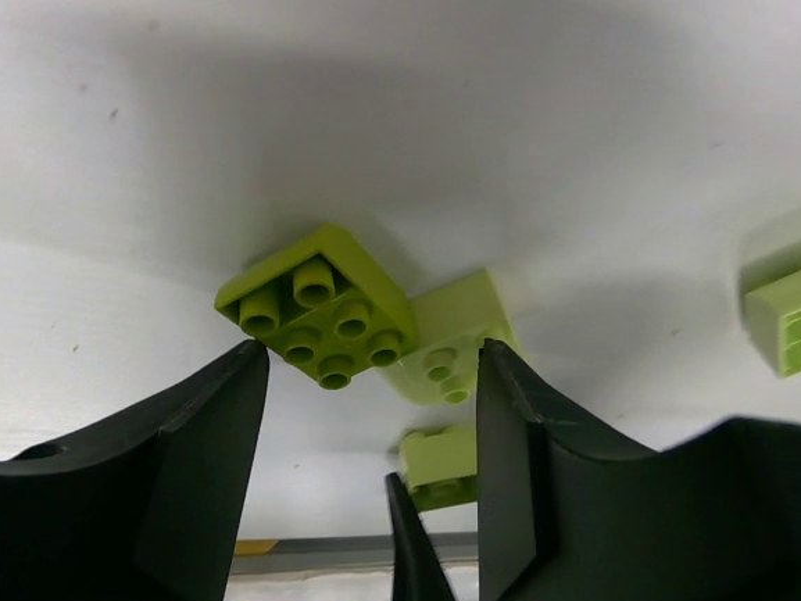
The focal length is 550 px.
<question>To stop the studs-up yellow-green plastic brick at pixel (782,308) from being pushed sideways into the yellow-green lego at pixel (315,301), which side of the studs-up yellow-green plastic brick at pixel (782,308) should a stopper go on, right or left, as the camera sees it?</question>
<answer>left</answer>
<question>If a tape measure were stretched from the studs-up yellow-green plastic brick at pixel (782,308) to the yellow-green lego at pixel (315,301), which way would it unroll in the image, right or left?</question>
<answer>left</answer>
